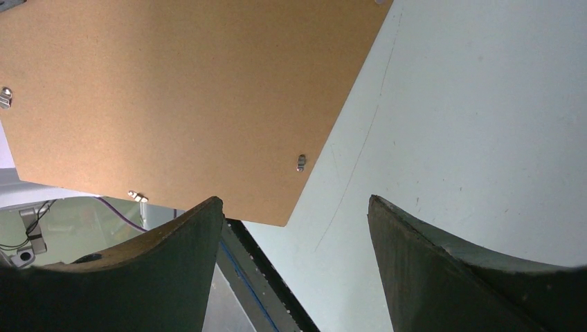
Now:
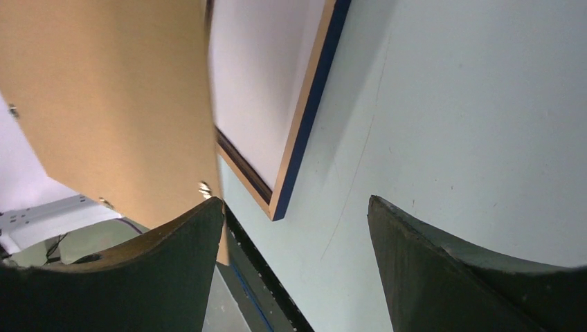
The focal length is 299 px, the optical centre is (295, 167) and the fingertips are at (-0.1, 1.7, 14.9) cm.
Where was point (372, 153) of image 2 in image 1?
[375, 145]
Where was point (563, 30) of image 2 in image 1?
out of view
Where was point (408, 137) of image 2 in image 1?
[415, 132]
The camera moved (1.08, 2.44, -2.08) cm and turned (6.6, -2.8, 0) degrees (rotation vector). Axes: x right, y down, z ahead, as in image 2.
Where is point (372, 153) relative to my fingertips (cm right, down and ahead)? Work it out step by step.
In image 1: (375, 145)
Lens distortion: small
Corrected for the turn = (375, 145) rotated by (-6.6, 2.8, 0) degrees = (391, 179)
Disparity in y = 179 - 153 = 26 px
Pixels from centre = 179 - 167 = 12 px
Depth = (focal length * move down - pixels from centre * move ahead) / disparity = (299 * 2.44 - 12 * (-2.08)) / 26 = (729.56 - (-24.96)) / 26 = 754.52 / 26 = 29.0 cm
Right of the camera = (x - centre x) * depth / focal length = (372 - 295) * 29.0 / 299 = 7.5 cm
Down from the camera = (y - centre y) * depth / focal length = (153 - 167) * 29.0 / 299 = -1.4 cm
Offset = (right, down, depth) - fingertips = (7.5, -1.4, 29.0) - (-0.1, 1.7, 14.9) = (7.6, -3.1, 14.1) cm
Between the fingers? no
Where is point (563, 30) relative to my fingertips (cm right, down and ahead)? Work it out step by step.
In image 1: out of view, so can't triangulate
Depth by eye ~ 16.7 cm
Right of the camera = (x - centre x) * depth / focal length = (563 - 295) * 16.7 / 299 = 15.0 cm
Down from the camera = (y - centre y) * depth / focal length = (30 - 167) * 16.7 / 299 = -7.7 cm
Offset = (right, down, depth) - fingertips = (15.0, -7.7, 16.7) - (-0.1, 1.7, 14.9) = (15.1, -9.4, 1.8) cm
Between the fingers? no
